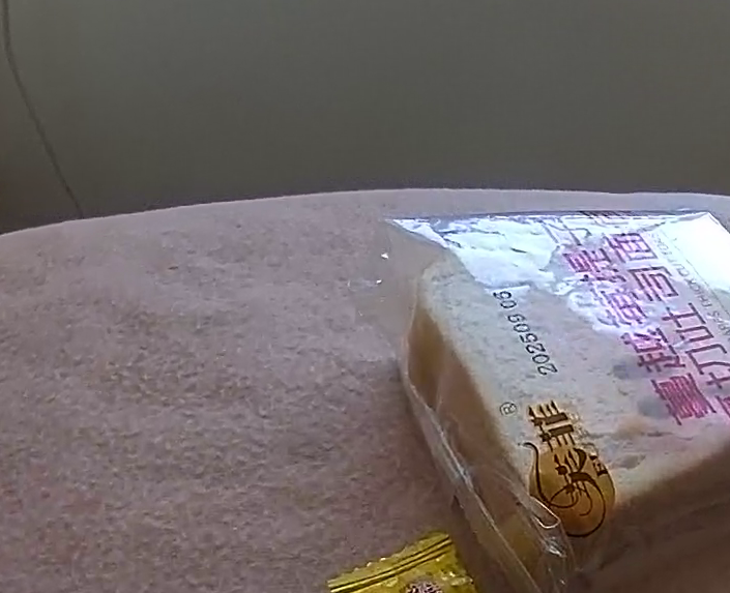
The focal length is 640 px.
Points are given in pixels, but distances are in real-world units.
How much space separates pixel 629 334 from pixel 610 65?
0.568 metres

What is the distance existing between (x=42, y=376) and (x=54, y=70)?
1.596 feet

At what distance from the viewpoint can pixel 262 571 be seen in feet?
0.409

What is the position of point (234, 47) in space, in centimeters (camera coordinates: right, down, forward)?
(-12.3, -23.6, 55.5)

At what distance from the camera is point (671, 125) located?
646 mm

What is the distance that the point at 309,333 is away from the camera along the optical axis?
183mm

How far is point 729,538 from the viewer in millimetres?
129

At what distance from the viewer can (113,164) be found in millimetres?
598

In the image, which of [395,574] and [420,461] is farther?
[420,461]

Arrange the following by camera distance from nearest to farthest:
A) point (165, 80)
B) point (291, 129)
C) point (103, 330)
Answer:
1. point (103, 330)
2. point (165, 80)
3. point (291, 129)

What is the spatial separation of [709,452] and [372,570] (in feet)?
0.242

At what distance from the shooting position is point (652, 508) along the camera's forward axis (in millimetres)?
107

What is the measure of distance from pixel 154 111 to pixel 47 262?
40.7cm

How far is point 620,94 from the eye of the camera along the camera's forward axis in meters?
0.621

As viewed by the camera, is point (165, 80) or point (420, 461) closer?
point (420, 461)

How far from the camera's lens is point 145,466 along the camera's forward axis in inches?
5.77

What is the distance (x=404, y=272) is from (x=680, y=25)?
1.987ft

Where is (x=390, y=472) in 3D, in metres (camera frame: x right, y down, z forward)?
(0.006, 0.041, 0.146)

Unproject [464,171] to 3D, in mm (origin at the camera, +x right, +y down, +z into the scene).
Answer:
(100, -134, 659)

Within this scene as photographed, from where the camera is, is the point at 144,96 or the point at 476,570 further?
the point at 144,96

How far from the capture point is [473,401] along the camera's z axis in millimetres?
119

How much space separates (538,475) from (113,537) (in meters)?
0.095

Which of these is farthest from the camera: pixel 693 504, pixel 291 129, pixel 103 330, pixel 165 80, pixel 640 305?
pixel 291 129
